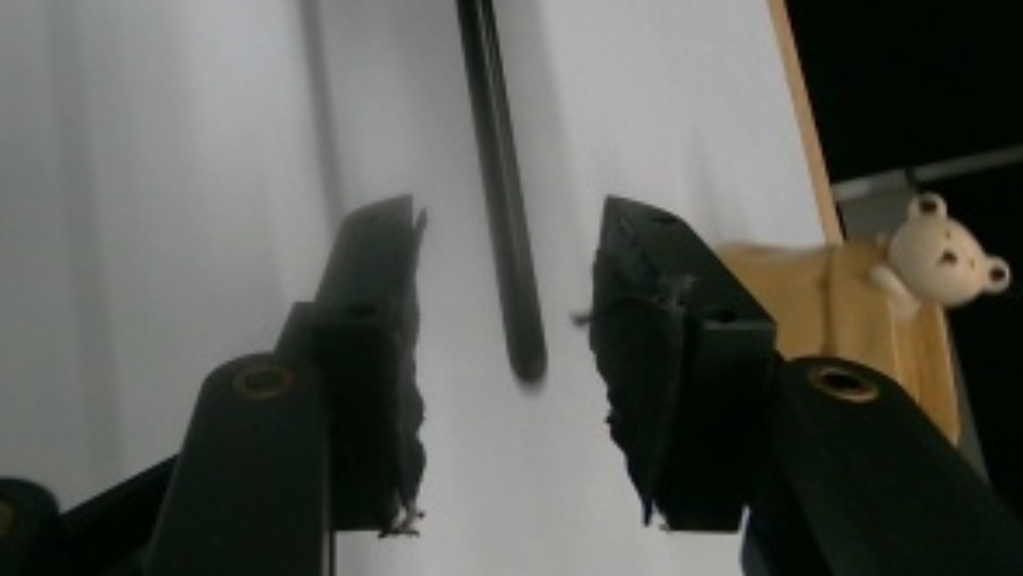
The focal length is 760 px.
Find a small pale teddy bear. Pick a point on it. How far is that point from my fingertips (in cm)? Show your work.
Where the fingertips would meet: at (491, 272), depth ≈ 11.2 cm
Small pale teddy bear: at (941, 272), depth ≈ 23.0 cm
Forward = object depth − fingertip depth = 23.0 − 11.2 = 11.8 cm
Right of the fingertips ≈ 14.7 cm
Down from the fingertips ≈ 0.7 cm
Total distance = √(forward² + right² + down²) = √(11.8² + 14.7² + 0.7²) = 18.9 cm
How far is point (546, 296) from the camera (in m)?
0.25
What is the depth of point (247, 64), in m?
0.18
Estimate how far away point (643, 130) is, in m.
0.31
